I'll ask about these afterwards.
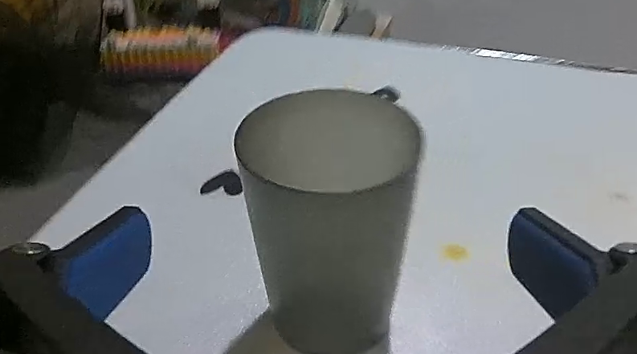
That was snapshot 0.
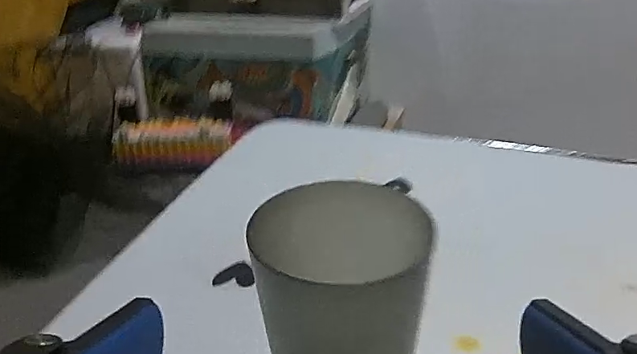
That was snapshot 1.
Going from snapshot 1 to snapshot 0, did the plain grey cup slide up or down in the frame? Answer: up
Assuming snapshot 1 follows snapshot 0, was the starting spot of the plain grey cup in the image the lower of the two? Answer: no
